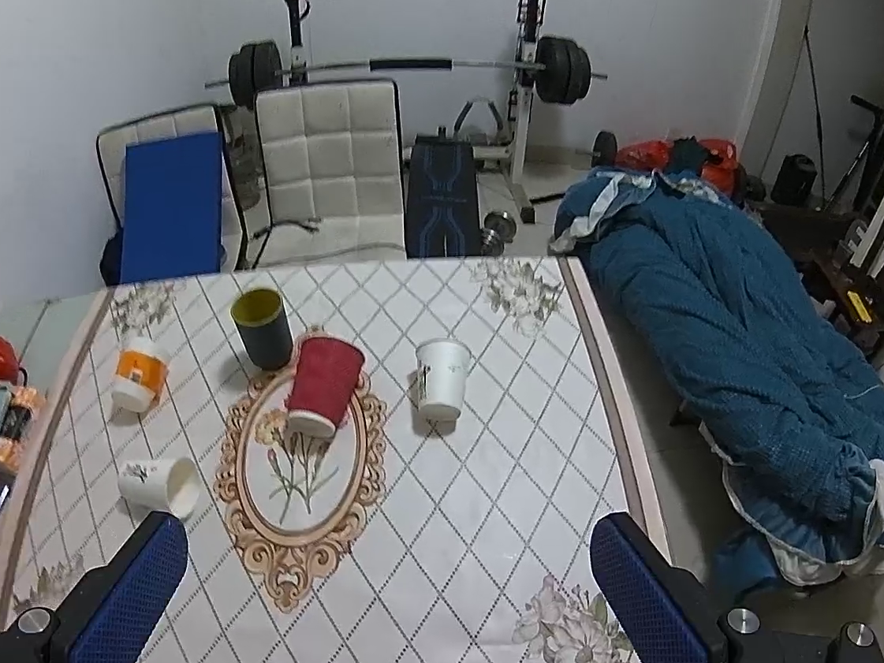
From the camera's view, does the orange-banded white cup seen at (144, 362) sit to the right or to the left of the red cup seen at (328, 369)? Left.
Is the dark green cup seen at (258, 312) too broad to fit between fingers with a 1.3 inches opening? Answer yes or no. Yes.
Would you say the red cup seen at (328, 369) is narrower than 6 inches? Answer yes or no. Yes.
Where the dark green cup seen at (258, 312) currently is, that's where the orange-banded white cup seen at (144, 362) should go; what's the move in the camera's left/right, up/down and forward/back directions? 6.3 inches to the right, then 2.6 inches up, then 0.9 inches forward.
